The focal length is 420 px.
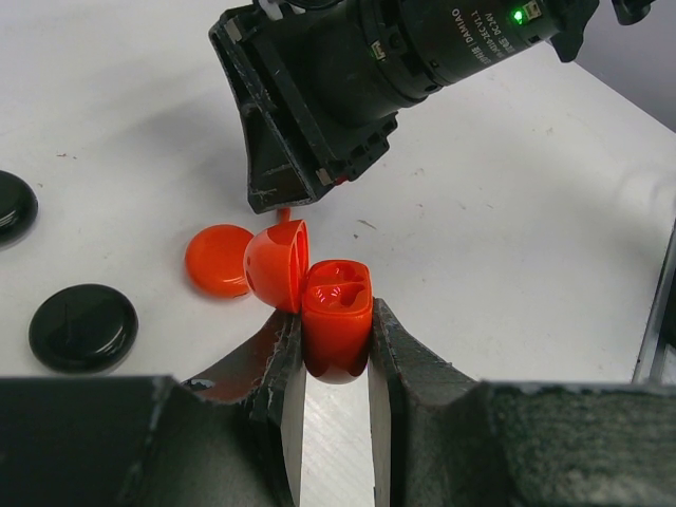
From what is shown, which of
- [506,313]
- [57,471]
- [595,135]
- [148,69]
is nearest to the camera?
[57,471]

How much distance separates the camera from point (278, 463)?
80 millimetres

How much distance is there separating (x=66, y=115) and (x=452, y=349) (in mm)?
319

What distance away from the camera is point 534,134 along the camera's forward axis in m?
0.459

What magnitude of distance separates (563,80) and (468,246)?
36.3 cm

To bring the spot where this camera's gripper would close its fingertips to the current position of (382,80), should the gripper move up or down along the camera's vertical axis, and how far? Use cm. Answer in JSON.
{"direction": "up", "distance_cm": 9.7}

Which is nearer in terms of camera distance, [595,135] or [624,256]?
[624,256]

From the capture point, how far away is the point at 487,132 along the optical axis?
17.05 inches

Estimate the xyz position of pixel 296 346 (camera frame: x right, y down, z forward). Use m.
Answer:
(-0.010, 0.022, 0.103)

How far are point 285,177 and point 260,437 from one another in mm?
200

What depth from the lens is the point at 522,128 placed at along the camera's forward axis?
1.500ft

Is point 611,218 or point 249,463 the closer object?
point 249,463

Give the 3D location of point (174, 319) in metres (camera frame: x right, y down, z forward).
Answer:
(-0.096, 0.036, 0.242)

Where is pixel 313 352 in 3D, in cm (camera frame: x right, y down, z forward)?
(-0.7, 2.7, 11.6)

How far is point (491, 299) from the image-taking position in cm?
32.0

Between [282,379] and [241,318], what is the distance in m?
0.177

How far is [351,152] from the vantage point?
0.230m

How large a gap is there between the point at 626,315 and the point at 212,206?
0.355 metres

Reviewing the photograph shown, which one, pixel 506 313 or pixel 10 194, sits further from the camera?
pixel 506 313

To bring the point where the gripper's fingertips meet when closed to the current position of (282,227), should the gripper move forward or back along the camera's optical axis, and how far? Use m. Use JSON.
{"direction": "back", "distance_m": 0.020}

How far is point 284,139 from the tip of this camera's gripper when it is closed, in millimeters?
106

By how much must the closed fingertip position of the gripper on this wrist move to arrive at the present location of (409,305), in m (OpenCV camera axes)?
(0.050, 0.016, 0.145)

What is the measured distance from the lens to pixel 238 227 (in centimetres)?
26.6

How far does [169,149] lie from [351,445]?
23.8cm

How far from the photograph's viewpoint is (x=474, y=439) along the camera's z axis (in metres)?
0.038

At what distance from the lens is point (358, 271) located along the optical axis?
13.3 cm

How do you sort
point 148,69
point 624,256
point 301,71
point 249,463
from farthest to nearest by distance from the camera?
point 624,256, point 148,69, point 301,71, point 249,463
